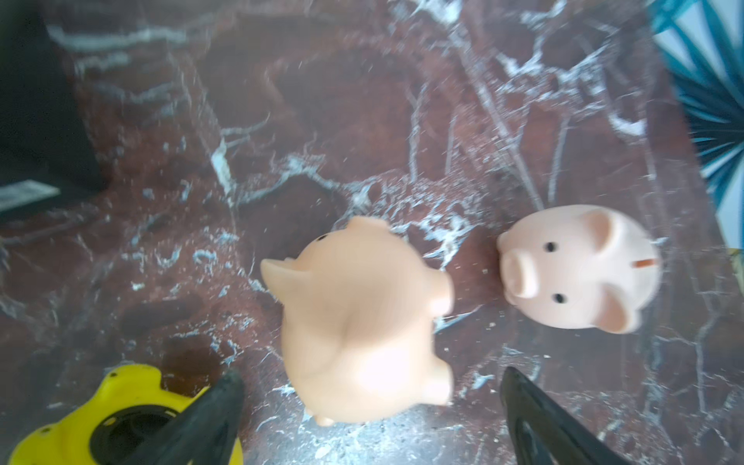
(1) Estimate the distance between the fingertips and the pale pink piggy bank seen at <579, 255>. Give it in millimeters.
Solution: Approximately 185 millimeters.
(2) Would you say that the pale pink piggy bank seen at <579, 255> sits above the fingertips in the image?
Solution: Yes.
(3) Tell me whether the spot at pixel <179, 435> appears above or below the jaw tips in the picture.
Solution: The spot at pixel <179, 435> appears below the jaw tips in the picture.
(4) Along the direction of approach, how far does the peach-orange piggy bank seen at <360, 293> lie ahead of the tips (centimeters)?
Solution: 4.7 centimeters in the pointing direction.
